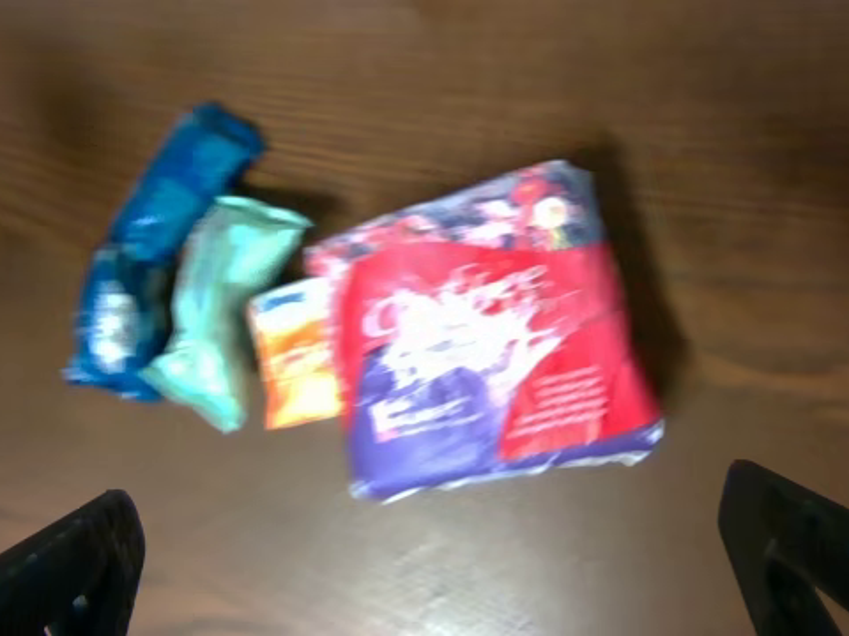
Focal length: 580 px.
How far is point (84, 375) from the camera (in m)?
0.338
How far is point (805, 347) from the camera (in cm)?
24.6
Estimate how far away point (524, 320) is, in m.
0.224
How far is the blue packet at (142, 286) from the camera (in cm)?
34.8
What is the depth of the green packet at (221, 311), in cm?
31.3
